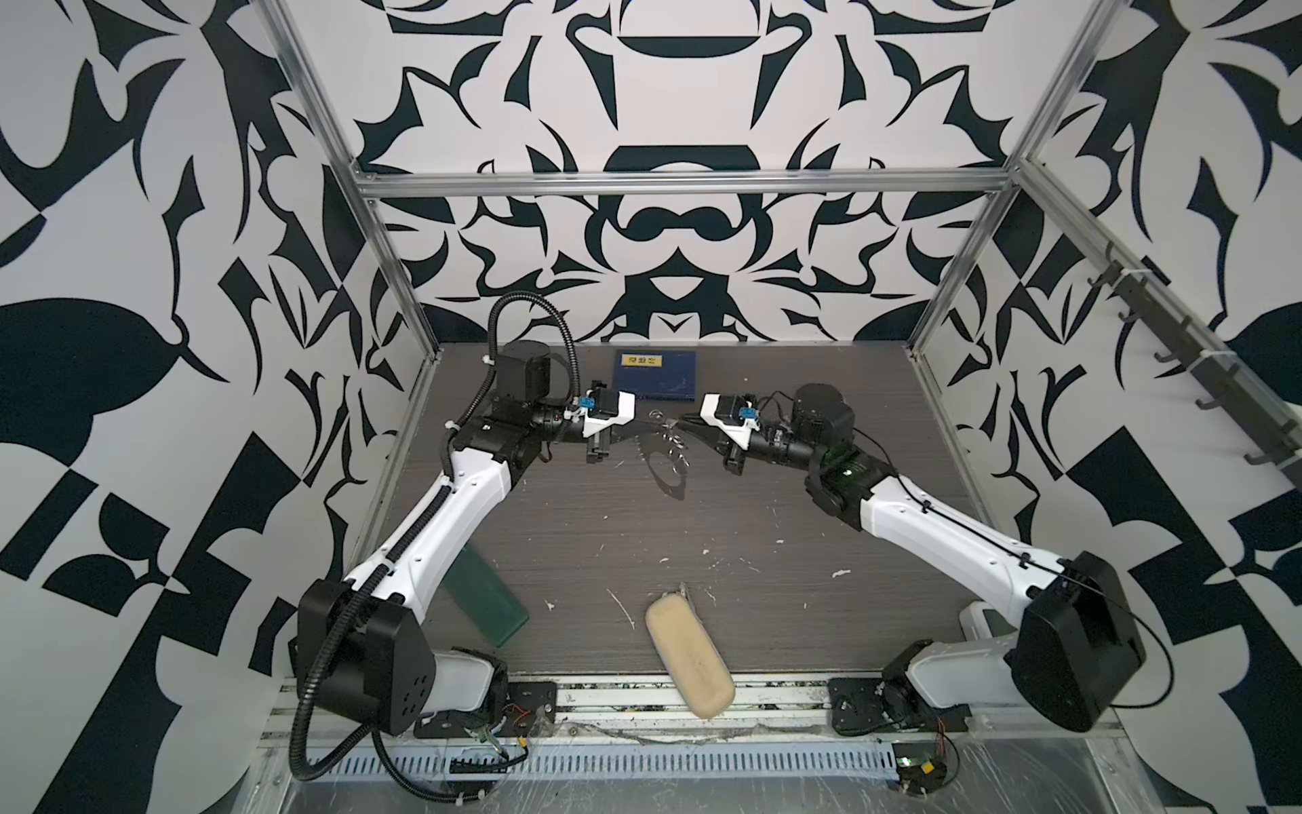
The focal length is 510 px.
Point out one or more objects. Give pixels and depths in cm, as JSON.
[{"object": "green translucent plastic case", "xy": [500, 616], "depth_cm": 83.4}, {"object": "beige glasses case", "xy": [698, 664], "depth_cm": 75.3}]
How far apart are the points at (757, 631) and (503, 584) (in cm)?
43.1
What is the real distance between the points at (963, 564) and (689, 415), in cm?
35.8
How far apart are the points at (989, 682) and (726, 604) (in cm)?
39.4
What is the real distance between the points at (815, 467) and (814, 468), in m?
0.002
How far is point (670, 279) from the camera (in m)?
1.135
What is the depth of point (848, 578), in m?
0.883
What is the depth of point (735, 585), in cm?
87.8
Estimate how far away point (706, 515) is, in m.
0.957
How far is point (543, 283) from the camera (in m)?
1.141
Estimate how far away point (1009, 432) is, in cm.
97.1
